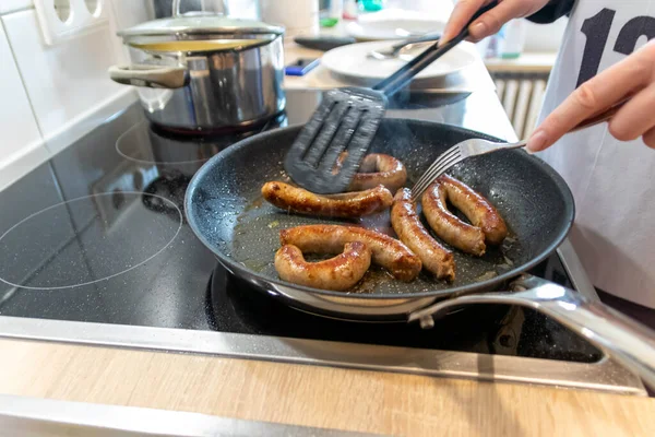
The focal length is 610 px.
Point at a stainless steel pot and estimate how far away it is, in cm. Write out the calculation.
Location: (205, 71)
Edges: (111, 67), (282, 78)
Size in the image = sqrt((282 - 111)^2 + (78 - 67)^2) = 171 px
Real size ≈ 19.3 cm
Depth = focal length * real size / size in the image = 610 * 19.3 / 171 = 68.8 cm
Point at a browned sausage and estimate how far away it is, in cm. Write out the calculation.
Location: (352, 234)
Edges: (281, 231), (420, 262)
Size in the image = sqrt((420 - 281)^2 + (262 - 231)^2) = 142 px
Real size ≈ 11.4 cm
Depth = focal length * real size / size in the image = 610 * 11.4 / 142 = 49.0 cm
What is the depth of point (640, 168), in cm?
56.4
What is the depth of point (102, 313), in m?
0.444
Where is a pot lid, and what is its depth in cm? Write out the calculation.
Location: (201, 27)
Edges: (118, 32), (282, 27)
Size in the image = sqrt((282 - 118)^2 + (32 - 27)^2) = 164 px
Real size ≈ 18.9 cm
Depth = focal length * real size / size in the image = 610 * 18.9 / 164 = 70.3 cm
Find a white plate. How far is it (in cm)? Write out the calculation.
Location: (382, 69)
Edges: (321, 63), (475, 60)
Size in the image = sqrt((475 - 321)^2 + (63 - 60)^2) = 154 px
Real size ≈ 21.4 cm
Depth = focal length * real size / size in the image = 610 * 21.4 / 154 = 84.8 cm
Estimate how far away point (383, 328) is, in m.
0.429
